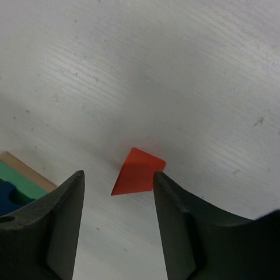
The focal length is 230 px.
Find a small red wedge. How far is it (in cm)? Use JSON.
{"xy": [136, 173], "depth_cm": 16.2}
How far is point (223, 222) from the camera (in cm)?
6.5
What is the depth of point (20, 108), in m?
0.188
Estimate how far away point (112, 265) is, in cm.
22.2
